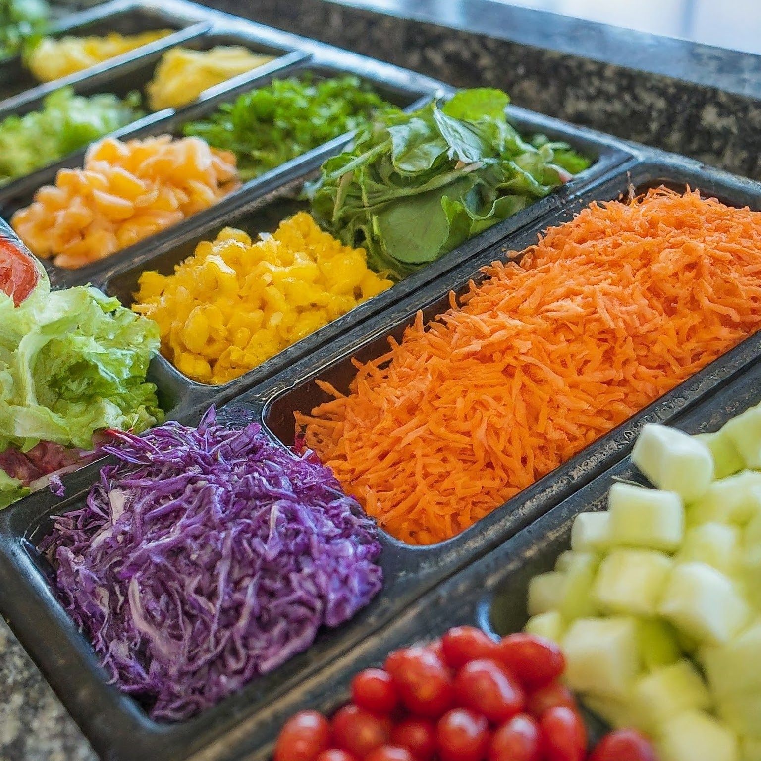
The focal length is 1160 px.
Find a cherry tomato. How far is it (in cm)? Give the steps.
Pixel: (489, 690)
Edges: (459, 670), (520, 711)
Size in the image = √((520 - 459)² + (711 - 670)²) = 73 px
Physical size ≈ 2.5 cm
Depth = focal length × physical size / size in the image = 1160 × 2.5 / 73 = 39.7 cm
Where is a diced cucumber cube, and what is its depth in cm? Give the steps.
Pixel: (703, 603)
Edges: (667, 579), (740, 628)
Size in the image = √((740 - 667)² + (628 - 579)²) = 88 px
Physical size ≈ 3.1 cm
Depth = focal length × physical size / size in the image = 1160 × 3.1 / 88 = 40.9 cm
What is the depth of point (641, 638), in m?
0.414
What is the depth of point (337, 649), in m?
0.440
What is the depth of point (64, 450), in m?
0.536
